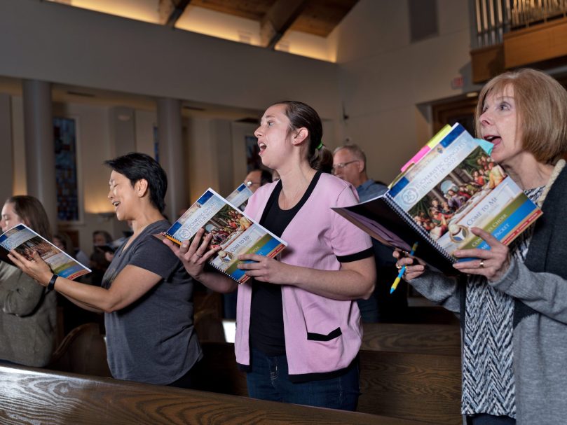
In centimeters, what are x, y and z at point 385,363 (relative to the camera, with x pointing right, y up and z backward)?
(43, -64, -276)

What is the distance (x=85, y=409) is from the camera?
7.20 ft

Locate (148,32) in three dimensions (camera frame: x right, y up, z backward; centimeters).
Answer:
(-218, 291, -1059)

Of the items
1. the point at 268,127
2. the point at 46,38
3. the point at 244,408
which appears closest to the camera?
the point at 244,408

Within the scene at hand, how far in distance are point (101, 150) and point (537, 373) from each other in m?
11.3

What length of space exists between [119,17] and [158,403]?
9.20 m

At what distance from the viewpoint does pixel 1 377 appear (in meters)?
2.48

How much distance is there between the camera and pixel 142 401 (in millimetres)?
2035

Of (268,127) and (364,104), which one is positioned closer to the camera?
(268,127)

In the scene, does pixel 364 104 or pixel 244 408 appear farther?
pixel 364 104

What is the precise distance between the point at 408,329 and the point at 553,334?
2.18 m

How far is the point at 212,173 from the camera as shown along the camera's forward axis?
1316cm

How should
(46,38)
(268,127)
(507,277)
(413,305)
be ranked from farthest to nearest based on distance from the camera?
1. (46,38)
2. (413,305)
3. (268,127)
4. (507,277)

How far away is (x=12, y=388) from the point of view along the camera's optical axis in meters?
2.43

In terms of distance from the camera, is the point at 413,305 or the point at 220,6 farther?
the point at 220,6

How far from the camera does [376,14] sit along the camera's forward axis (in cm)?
1284

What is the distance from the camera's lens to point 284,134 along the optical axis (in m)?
2.15

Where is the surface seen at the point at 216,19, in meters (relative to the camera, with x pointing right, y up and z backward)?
(-1.22, 3.50, -11.84)

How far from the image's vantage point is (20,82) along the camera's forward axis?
958 centimetres

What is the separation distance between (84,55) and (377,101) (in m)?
5.72

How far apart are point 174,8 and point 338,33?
13.4 feet

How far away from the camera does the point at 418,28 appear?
39.8 feet

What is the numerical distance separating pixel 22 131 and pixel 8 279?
338 inches
